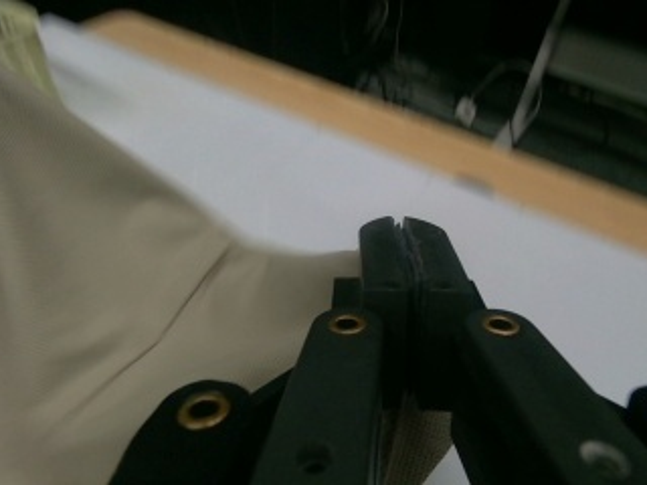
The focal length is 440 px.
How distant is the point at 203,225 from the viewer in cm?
30.0

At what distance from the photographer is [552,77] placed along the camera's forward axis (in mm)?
1469

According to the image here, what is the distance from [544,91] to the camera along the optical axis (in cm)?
169.6

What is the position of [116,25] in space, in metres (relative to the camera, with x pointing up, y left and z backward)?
(0.290, 0.274, -0.609)

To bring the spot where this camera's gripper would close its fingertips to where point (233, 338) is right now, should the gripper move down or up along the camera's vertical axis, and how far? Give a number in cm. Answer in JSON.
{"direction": "down", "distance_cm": 4.9}

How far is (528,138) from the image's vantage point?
5.199 feet

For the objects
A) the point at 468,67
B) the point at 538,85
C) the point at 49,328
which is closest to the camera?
the point at 49,328

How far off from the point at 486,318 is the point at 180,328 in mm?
226

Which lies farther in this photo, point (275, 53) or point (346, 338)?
point (275, 53)

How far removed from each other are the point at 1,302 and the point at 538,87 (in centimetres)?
165.8

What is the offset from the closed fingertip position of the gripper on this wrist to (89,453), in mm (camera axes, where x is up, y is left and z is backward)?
(-93, 129, -106)

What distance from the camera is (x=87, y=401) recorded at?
23.3 cm

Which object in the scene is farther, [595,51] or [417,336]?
[595,51]

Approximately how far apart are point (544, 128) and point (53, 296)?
69.66 inches

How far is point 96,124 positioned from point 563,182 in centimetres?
44.1

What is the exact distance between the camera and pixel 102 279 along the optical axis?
259 millimetres

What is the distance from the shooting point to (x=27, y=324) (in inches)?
9.41

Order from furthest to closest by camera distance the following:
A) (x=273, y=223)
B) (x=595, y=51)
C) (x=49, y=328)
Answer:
(x=595, y=51)
(x=273, y=223)
(x=49, y=328)

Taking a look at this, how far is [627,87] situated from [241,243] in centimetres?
152.1

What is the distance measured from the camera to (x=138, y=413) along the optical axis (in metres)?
0.23

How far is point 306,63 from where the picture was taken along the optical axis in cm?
155.3

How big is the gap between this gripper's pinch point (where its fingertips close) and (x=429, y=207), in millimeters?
256

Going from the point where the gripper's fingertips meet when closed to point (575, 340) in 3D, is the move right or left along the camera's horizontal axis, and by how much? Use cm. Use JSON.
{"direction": "right", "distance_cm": 14.5}

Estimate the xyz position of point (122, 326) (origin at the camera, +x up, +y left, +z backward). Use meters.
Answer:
(-0.047, 0.112, -0.257)

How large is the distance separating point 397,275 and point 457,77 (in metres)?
1.85

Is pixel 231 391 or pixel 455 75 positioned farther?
pixel 455 75

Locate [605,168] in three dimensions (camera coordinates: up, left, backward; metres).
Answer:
(0.263, -1.002, -1.470)
